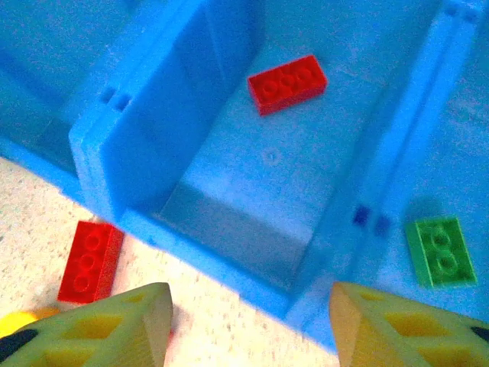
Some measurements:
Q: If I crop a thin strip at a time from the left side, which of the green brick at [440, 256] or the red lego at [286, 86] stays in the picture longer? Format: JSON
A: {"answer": "the green brick"}
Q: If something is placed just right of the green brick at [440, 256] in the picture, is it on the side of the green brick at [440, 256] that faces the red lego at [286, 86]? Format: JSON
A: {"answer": "no"}
